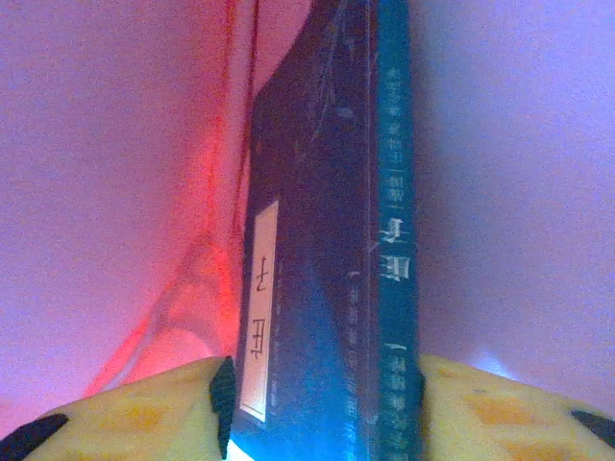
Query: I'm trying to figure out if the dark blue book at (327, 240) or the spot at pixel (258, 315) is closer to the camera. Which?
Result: dark blue book at (327, 240)
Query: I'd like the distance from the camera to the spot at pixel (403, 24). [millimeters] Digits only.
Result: 101
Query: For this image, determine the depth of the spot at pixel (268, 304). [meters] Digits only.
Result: 0.136
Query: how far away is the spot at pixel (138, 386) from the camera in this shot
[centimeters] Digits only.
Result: 7.3
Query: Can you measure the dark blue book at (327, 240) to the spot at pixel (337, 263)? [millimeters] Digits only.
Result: 9
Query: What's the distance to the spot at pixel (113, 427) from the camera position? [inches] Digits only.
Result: 2.4
